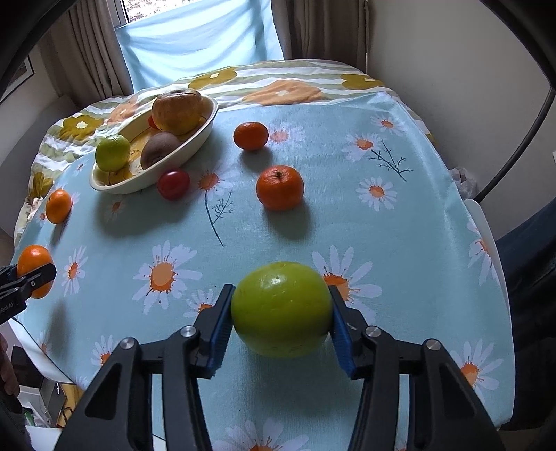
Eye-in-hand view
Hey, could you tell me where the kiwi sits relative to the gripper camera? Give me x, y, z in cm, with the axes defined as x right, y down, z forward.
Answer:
(-12.0, -9.5, 18.0)
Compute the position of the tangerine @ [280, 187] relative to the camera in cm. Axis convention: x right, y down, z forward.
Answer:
(0.2, -3.7, 15.4)
